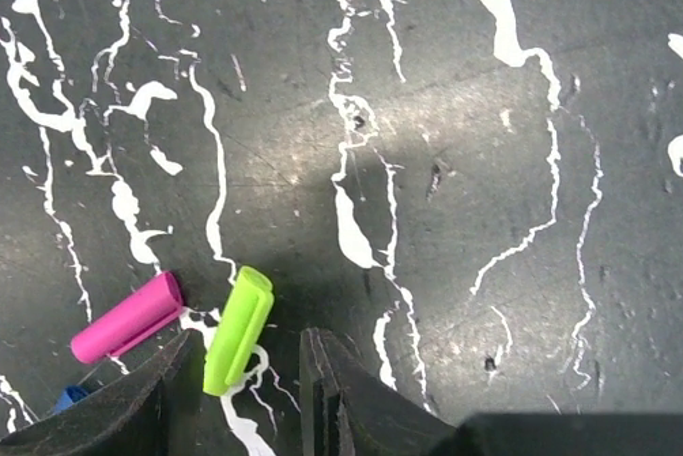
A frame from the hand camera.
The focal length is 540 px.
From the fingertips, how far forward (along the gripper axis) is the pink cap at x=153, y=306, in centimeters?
1.9cm

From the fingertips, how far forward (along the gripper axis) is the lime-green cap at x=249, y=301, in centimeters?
1.7cm

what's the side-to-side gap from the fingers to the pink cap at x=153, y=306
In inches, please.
Left by 1.2in

